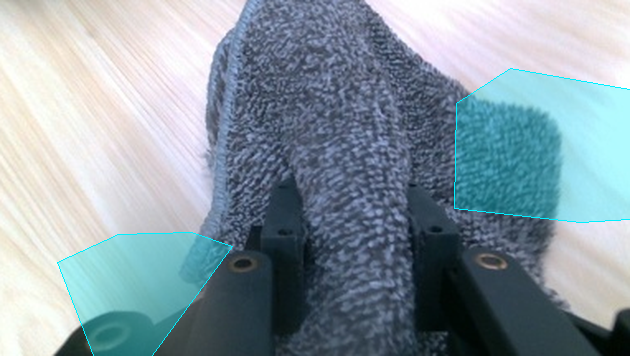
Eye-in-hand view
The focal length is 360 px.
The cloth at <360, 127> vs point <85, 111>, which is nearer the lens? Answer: The cloth at <360, 127>
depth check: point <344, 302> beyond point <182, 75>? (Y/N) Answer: N
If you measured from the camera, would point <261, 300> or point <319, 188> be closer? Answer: Point <261, 300>
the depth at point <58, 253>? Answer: Roughly 0.13 m
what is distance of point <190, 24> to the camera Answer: Roughly 0.18 m
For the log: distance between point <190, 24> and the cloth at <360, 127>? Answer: Roughly 0.13 m
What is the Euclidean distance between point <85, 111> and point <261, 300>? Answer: Roughly 0.14 m
